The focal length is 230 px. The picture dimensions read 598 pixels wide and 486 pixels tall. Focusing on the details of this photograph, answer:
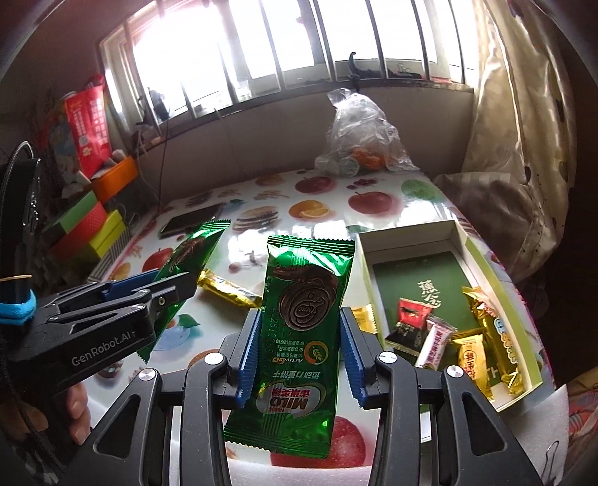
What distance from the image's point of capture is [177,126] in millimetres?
554

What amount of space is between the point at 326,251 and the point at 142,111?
0.861m

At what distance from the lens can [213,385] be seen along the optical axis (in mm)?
66

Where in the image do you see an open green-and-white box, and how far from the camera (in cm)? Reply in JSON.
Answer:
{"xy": [482, 262], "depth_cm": 20.6}

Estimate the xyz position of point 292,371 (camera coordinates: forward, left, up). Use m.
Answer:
(0.098, 0.003, -0.055)

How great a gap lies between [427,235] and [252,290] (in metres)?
0.250

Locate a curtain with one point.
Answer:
[523,131]

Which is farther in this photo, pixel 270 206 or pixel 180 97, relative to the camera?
pixel 180 97

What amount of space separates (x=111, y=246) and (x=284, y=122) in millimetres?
585

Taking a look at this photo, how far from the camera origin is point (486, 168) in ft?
1.551

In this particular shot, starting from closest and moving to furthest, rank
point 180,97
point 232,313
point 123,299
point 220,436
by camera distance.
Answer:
point 220,436 → point 123,299 → point 232,313 → point 180,97

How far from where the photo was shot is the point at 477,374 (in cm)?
13.3

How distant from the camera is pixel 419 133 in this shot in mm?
531

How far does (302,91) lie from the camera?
49.6cm

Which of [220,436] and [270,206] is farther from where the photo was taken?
[270,206]

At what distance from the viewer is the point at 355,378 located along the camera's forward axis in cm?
7.5

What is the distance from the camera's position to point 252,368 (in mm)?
88

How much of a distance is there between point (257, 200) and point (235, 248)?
0.164 m

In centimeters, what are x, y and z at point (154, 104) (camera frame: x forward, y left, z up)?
(51.3, 45.9, 48.2)
